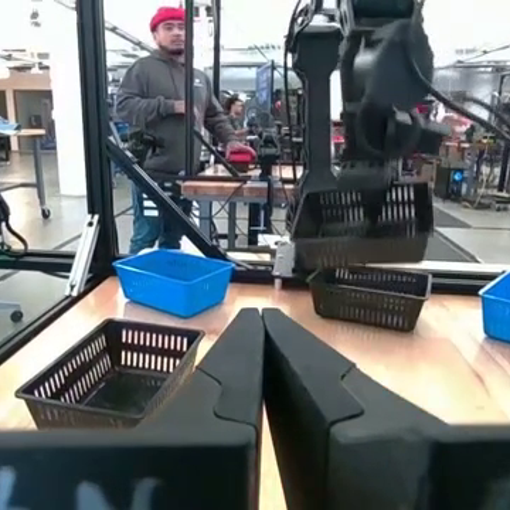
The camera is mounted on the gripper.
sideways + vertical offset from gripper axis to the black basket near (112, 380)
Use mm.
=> 131 mm left / 242 mm down
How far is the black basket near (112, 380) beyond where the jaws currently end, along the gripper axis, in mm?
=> 316 mm
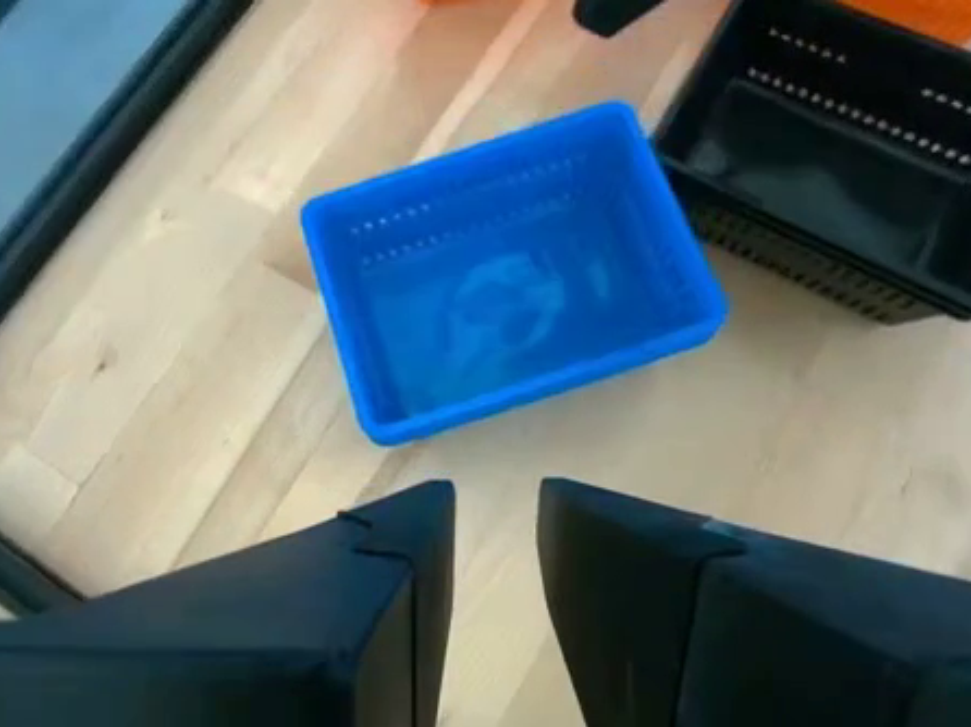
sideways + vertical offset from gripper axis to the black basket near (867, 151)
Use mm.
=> 222 mm right / 52 mm up
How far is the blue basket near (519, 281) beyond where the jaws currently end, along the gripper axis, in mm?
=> 264 mm
